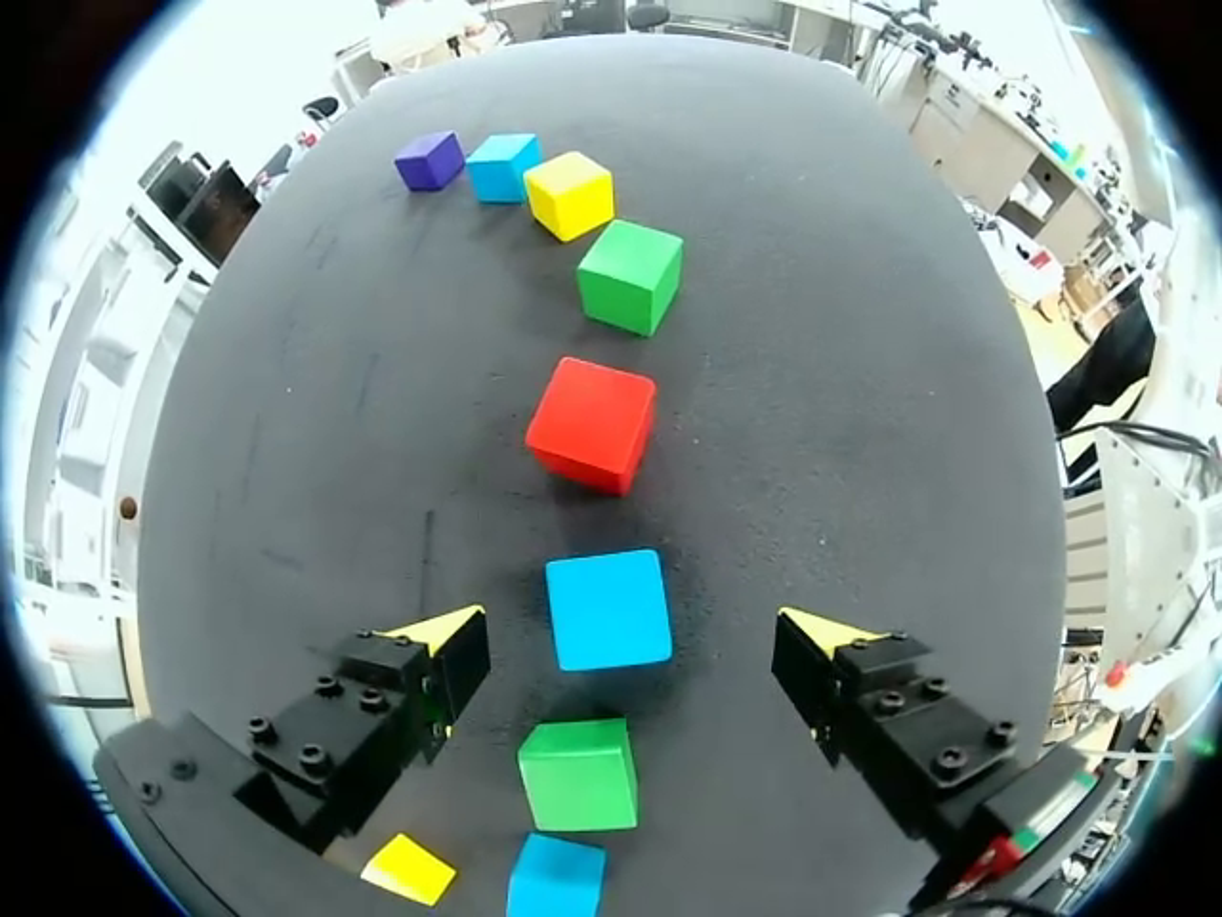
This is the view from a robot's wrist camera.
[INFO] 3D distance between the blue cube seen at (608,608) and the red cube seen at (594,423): 5.1 centimeters
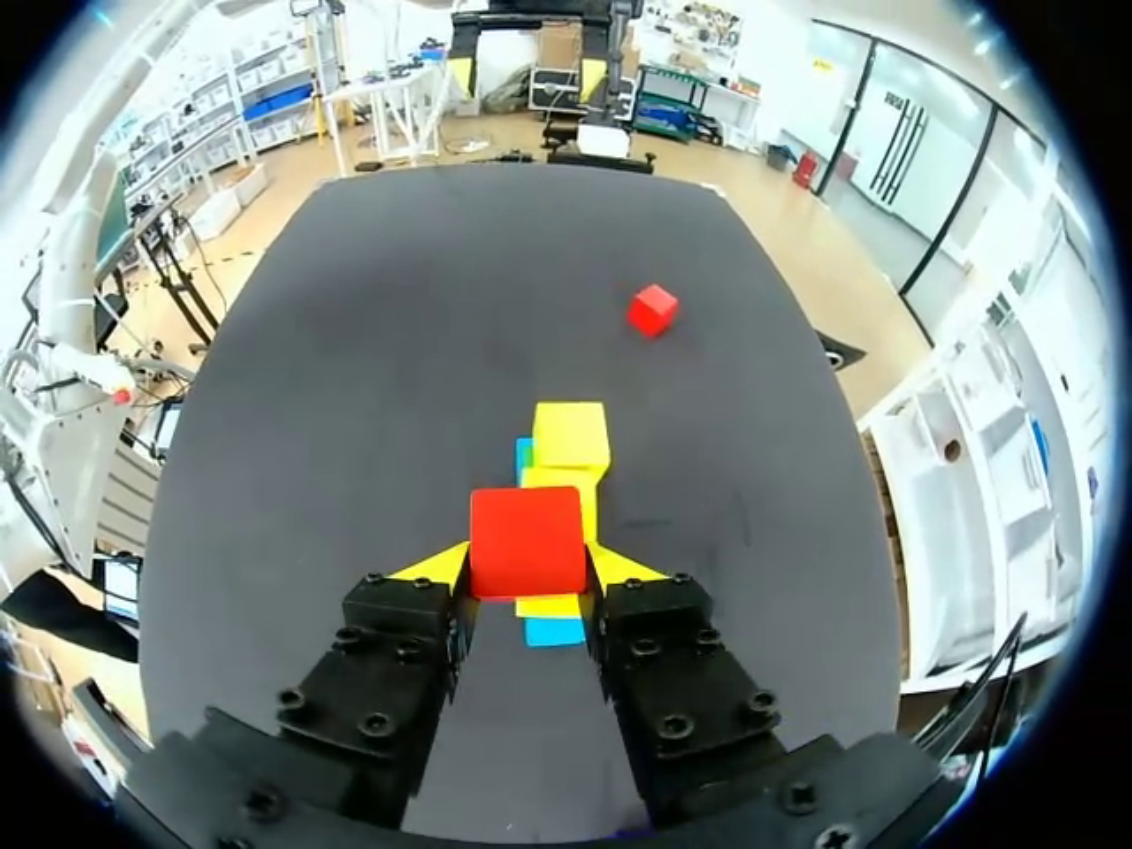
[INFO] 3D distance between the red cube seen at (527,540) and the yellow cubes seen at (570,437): 6.3 centimeters
